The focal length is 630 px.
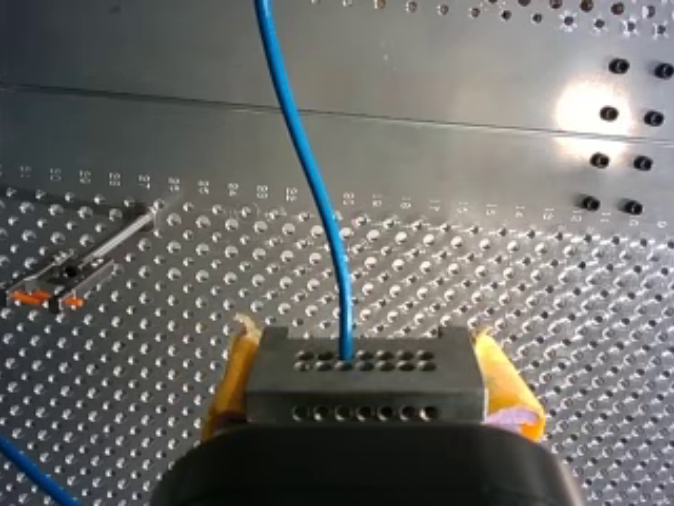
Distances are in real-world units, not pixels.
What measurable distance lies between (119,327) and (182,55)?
0.199m

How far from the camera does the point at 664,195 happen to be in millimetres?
435

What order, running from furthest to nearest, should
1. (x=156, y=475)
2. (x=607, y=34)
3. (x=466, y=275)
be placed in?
(x=156, y=475) > (x=466, y=275) > (x=607, y=34)

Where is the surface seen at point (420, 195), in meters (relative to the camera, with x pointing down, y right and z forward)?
(-0.040, 0.058, 0.438)

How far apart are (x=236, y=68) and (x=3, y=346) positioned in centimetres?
26.9

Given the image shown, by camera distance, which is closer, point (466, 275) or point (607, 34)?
point (607, 34)

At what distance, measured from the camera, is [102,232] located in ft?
1.477

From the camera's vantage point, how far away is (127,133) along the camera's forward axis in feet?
1.413

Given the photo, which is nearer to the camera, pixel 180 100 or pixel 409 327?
pixel 180 100

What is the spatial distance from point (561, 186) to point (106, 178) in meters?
0.311

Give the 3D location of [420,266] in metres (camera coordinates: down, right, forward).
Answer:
(0.010, 0.060, 0.454)

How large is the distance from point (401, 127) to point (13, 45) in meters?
0.254

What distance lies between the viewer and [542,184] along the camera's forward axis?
1.426 feet

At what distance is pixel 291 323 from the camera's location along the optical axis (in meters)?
0.469

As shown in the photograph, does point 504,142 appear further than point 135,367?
No

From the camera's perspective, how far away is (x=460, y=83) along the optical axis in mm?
416

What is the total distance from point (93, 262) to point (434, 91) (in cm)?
23.6

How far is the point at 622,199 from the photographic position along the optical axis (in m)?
0.436

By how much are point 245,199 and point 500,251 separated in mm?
184

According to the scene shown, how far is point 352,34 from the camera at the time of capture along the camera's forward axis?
409 mm

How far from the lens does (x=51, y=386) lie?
486mm

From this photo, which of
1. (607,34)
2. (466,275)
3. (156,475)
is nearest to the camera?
(607,34)

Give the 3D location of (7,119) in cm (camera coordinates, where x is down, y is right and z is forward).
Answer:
(-8.8, -21.7, 42.9)
